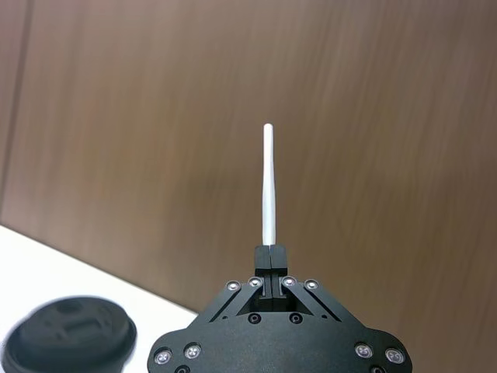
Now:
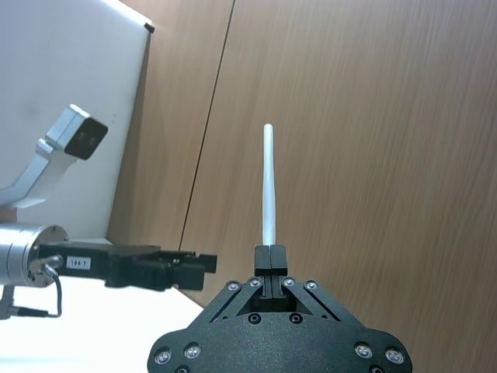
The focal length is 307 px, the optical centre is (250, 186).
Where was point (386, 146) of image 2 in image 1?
[230, 50]
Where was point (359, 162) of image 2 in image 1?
[205, 67]
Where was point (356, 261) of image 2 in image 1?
[202, 172]
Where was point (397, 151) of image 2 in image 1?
[241, 55]
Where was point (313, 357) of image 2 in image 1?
on the gripper
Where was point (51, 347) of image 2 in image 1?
out of view
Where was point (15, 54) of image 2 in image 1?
out of view
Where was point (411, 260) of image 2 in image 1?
[250, 166]
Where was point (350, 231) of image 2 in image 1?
[196, 141]
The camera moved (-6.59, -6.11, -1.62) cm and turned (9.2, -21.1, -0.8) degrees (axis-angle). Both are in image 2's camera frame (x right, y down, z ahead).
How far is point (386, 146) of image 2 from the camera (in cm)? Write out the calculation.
Same point in image 1: (230, 50)
Lens distortion: small
With the camera's turn undone = (230, 50) rotated by (-9.2, 21.1, 0.8) degrees = (346, 102)
Parallax in y = 102 - 146 = -44 px
Pixels from centre = 102 - 186 = -84 px
Depth = (focal length · move down - pixels from centre · move ahead) / parallax = (307 · (-6.11) - (-84) · (-1.62)) / (-44) = (-1875.77 - 136.08) / (-44) = -2011.85 / (-44) = 45.7 cm
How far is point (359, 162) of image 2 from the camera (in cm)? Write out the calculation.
Same point in image 1: (205, 67)
Lens distortion: small
With the camera's turn undone = (205, 67) rotated by (-9.2, 21.1, 0.8) degrees = (320, 120)
Parallax in y = 120 - 162 = -42 px
Pixels from centre = 120 - 186 = -66 px
Depth = (focal length · move down - pixels from centre · move ahead) / parallax = (307 · (-6.11) - (-66) · (-1.62)) / (-42) = (-1875.77 - 106.92) / (-42) = -1982.69 / (-42) = 47.2 cm
